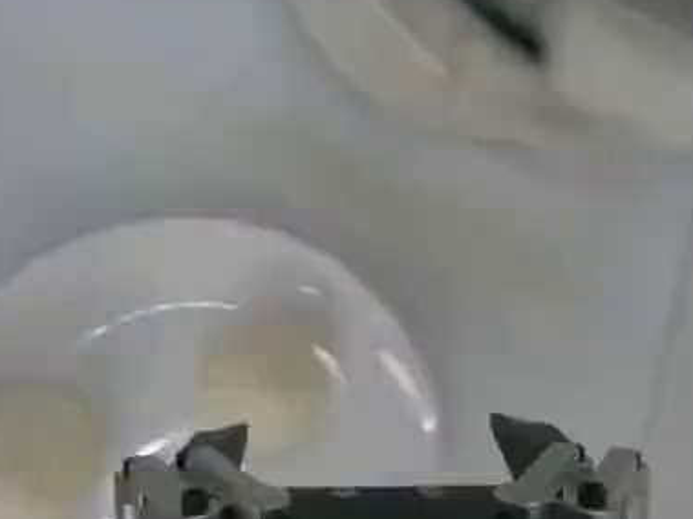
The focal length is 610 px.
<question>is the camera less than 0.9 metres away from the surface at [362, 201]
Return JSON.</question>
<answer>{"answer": true}</answer>
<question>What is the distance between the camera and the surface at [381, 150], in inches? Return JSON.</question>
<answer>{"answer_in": 16.3}</answer>
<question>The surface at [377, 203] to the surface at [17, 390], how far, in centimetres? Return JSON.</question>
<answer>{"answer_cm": 24.2}</answer>
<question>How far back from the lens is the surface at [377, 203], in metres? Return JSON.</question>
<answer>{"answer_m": 0.412}</answer>
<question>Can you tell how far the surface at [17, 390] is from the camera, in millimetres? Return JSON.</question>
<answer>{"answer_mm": 315}</answer>
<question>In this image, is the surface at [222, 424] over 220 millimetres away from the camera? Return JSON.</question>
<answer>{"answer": true}</answer>
